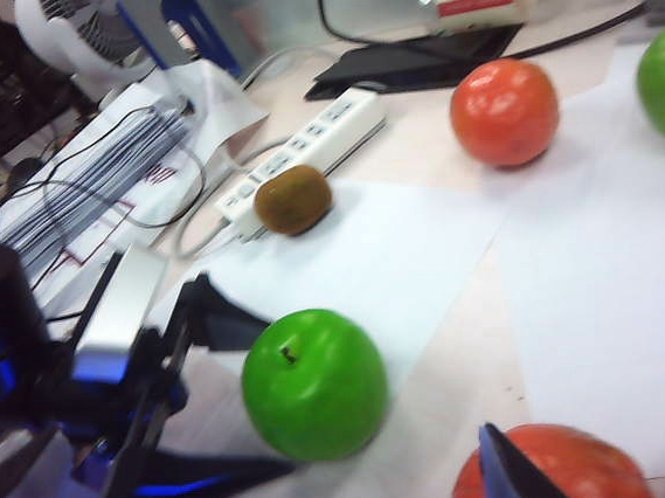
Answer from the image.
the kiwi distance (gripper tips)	0.372m
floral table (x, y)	can't see any floral table
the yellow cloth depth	yellow cloth not visible
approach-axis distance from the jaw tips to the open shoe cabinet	not visible
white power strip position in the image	(302, 153)
